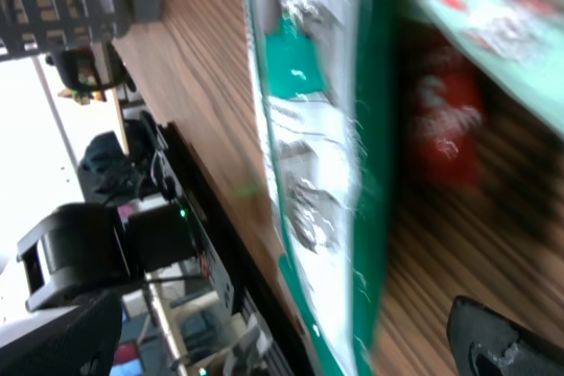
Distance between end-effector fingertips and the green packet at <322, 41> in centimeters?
About 7.2 centimetres.
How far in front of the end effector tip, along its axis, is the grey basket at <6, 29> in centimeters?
23.3 centimetres ahead.
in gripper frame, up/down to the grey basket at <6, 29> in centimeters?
I'd say 7.4 centimetres up.
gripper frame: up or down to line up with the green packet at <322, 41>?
Move the gripper up.
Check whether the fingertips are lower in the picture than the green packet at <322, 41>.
Yes.
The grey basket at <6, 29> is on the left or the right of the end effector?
From what I can see, left.
